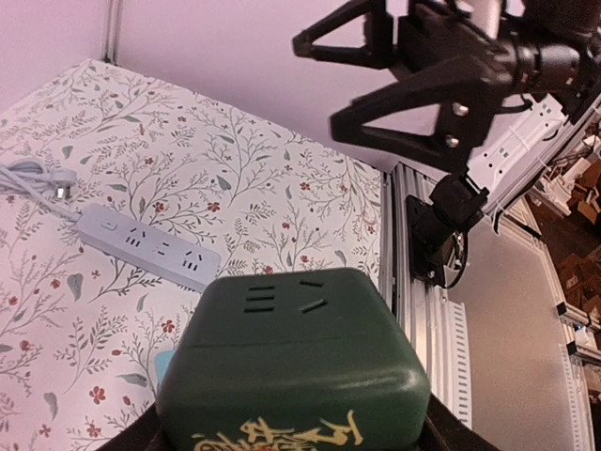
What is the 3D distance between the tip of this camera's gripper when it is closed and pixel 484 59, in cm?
15.7

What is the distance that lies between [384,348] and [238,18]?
64.7cm

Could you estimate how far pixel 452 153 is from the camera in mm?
153

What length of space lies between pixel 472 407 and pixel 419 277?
22.1 centimetres

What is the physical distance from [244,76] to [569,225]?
3.77 m

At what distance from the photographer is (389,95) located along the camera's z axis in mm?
134

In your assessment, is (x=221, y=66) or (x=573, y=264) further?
(x=573, y=264)

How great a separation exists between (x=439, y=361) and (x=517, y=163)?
19.91 inches

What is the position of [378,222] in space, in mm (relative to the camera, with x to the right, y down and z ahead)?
(138, 3, 534)

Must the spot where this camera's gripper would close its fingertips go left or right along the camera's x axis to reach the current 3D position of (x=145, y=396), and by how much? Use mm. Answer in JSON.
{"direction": "left", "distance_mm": 145}

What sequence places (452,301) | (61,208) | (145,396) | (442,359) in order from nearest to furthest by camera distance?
1. (145,396)
2. (61,208)
3. (442,359)
4. (452,301)

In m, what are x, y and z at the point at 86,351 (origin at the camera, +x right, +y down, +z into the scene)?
(-0.208, 0.129, 0.251)

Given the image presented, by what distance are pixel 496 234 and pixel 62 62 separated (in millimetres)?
1049

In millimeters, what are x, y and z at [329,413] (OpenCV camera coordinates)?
(6, 35, 51)

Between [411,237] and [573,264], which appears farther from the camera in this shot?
[573,264]

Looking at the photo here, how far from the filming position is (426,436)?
0.201 ft

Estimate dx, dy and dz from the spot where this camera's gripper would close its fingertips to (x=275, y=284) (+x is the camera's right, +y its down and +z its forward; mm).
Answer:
(-7, -34, 0)

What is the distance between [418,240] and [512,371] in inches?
11.55

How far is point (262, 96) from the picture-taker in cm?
64.6

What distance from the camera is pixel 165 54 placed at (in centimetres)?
60.8

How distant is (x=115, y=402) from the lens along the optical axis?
9.21 inches

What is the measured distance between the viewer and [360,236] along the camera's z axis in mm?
497

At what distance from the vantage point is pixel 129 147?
0.44 metres

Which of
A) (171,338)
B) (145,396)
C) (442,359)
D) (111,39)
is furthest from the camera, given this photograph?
(111,39)

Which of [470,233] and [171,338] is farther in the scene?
[470,233]

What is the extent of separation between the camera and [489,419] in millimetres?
350

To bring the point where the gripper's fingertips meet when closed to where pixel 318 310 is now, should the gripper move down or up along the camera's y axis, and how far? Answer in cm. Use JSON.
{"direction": "up", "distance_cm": 3.0}
